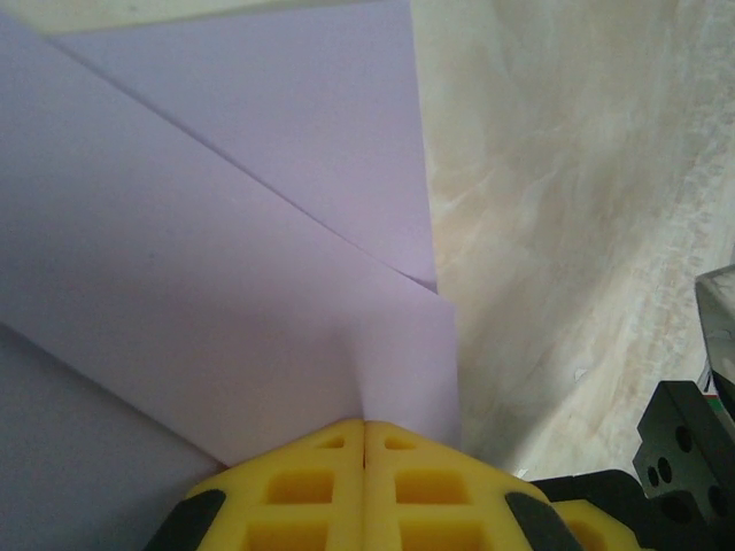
| proximity winner the paper @ (x=230, y=230) vs the point at (x=592, y=206) | paper @ (x=230, y=230) |
| farther-by the point at (x=618, y=302) vs the point at (x=324, y=421) (inches) | 5.0 |
| direct distance the point at (x=249, y=137)–the paper @ (x=230, y=230) (inches) | 0.5 |
